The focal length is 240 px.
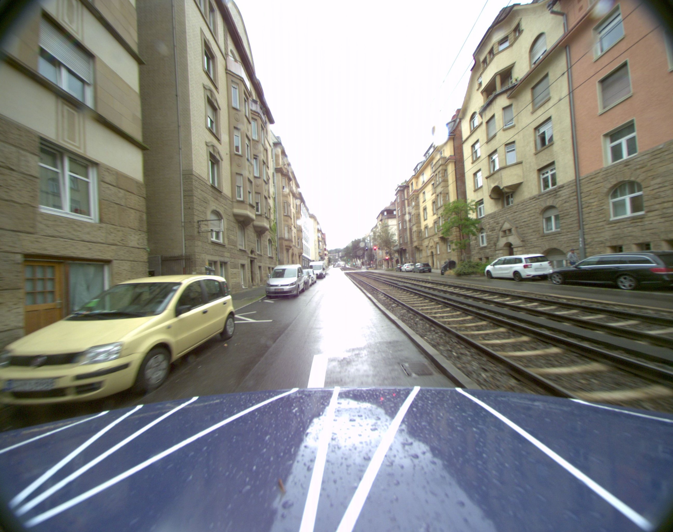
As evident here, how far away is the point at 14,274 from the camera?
5.01m

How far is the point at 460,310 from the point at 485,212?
2266cm

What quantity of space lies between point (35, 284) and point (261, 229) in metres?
15.3

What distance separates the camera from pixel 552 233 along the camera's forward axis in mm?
17653

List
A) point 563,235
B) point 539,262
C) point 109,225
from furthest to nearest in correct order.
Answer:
point 563,235 > point 539,262 > point 109,225

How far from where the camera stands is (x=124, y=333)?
314 centimetres

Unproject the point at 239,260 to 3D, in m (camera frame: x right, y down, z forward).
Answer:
(-6.89, -0.53, 16.54)

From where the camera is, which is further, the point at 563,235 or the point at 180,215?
the point at 563,235

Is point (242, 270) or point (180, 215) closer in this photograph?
point (180, 215)

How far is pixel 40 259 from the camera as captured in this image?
18.0ft

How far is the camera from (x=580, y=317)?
6.50 m

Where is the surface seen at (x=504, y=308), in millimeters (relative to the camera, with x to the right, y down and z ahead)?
(5350, 1271, 7563)

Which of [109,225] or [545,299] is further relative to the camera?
[545,299]

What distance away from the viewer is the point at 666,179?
1138 centimetres

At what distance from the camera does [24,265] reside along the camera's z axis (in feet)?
17.2

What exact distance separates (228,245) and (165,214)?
3.88 metres

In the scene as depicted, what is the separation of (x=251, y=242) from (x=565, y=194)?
23150 millimetres

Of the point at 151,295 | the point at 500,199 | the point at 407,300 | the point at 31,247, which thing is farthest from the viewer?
the point at 500,199

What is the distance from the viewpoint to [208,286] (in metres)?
4.92

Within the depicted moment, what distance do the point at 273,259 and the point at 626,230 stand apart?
2595 cm

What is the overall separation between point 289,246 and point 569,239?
27791mm

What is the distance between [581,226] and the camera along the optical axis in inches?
607

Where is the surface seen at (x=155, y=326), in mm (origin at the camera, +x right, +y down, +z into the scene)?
(-2590, 820, 3357)
